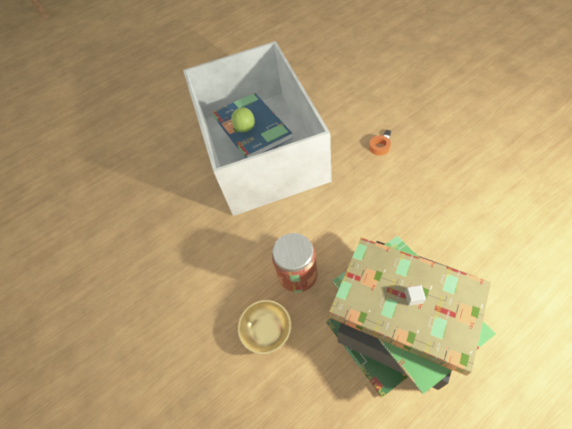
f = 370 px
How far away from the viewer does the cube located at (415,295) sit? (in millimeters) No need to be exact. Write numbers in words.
five hundred ninety-eight millimetres
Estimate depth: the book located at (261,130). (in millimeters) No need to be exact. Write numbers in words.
nine hundred fifty-eight millimetres
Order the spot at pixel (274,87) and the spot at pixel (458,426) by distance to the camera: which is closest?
the spot at pixel (458,426)
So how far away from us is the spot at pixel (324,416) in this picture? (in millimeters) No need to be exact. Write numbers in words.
six hundred fifty-three millimetres
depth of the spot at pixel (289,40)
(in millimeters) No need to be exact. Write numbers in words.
one thousand two hundred eighty-eight millimetres
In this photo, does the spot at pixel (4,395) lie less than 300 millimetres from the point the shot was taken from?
no
